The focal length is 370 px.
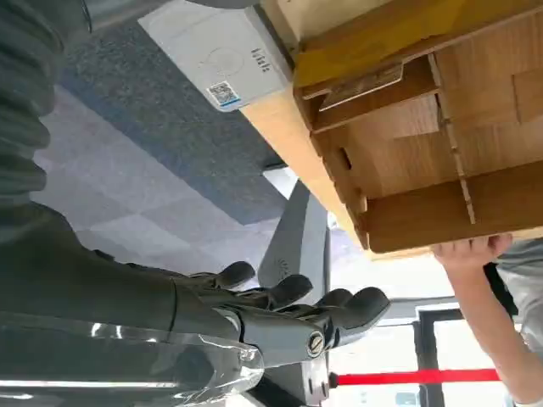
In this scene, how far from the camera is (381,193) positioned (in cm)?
36.3

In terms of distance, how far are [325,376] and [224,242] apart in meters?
1.219

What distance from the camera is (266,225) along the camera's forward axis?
7.162ft

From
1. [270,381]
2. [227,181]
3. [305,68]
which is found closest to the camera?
[305,68]

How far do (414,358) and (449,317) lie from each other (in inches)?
18.39

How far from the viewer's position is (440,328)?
3.114 metres

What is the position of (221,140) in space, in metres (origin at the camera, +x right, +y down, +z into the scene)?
(-0.210, -0.271, 1.595)

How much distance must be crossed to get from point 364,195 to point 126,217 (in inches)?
82.61

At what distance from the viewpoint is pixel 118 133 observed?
5.293 ft

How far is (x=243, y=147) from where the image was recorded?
162.3 cm

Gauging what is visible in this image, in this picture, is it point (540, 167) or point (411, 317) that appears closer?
point (540, 167)

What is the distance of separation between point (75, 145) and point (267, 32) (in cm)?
167.1

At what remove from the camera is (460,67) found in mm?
255

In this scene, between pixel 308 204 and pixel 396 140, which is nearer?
pixel 396 140

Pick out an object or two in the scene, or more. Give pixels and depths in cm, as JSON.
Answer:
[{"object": "card", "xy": [361, 85], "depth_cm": 24.3}]

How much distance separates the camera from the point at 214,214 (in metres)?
2.126

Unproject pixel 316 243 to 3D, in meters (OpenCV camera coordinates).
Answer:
(0.197, 0.173, 1.568)

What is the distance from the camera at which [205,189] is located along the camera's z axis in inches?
75.64
